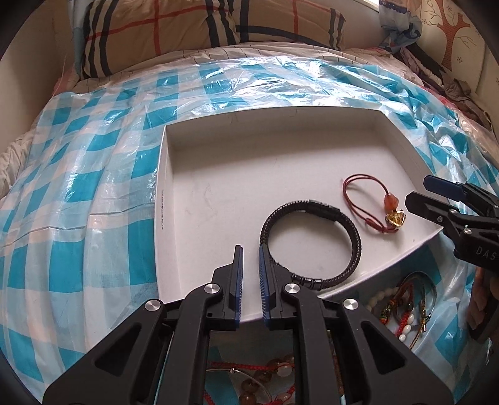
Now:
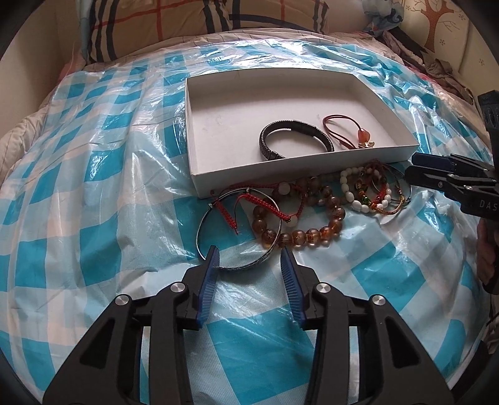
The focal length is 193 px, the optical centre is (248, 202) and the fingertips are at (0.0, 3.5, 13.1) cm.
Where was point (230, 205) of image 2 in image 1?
[212, 386]
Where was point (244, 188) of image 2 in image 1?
[229, 369]
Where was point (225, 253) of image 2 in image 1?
out of view
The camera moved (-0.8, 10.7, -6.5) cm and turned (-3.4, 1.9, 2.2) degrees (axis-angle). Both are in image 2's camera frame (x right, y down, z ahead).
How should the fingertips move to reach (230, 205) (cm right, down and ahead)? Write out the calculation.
Match in image 1: (212, 386)
Lens distortion: too large to triangulate
Depth by eye: about 15.8 cm
Right of the camera = (x - centre x) * depth / focal length = (230 - 248) * 15.8 / 193 = -1.5 cm
Down from the camera = (y - centre y) * depth / focal length = (205 - 202) * 15.8 / 193 = 0.2 cm
From the fingertips = (right, down, depth) - fingertips = (-1.5, 0.2, 15.8) - (0.0, 3.5, 13.1) = (-1.5, -3.3, 2.7) cm
Between the fingers? no
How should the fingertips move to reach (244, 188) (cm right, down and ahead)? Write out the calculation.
Match in image 1: (229, 369)
Lens distortion: too large to triangulate
Depth by eye: about 15.8 cm
Right of the camera = (x - centre x) * depth / focal length = (244 - 248) * 15.8 / 193 = -0.3 cm
Down from the camera = (y - centre y) * depth / focal length = (188 - 202) * 15.8 / 193 = -1.1 cm
From the fingertips = (right, down, depth) - fingertips = (-0.3, -1.1, 15.8) - (0.0, 3.5, 13.1) = (-0.3, -4.6, 2.7) cm
Between the fingers? no
